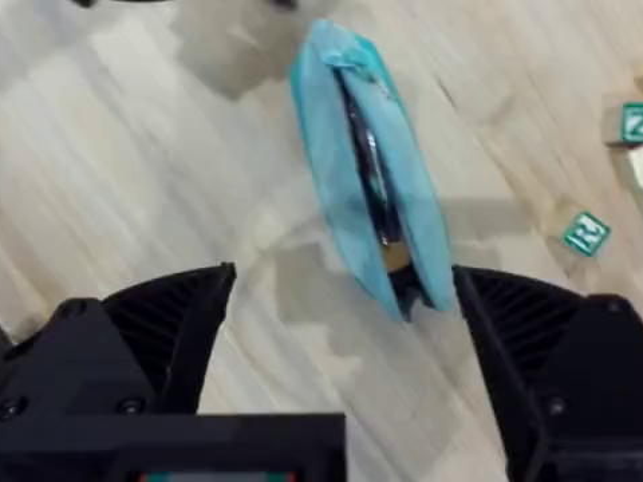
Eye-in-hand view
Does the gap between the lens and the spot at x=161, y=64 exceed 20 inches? No
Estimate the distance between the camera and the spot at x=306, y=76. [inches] 14.8 inches
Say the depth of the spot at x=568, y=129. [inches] 16.0 inches
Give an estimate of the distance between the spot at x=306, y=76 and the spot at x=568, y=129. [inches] 8.9 inches
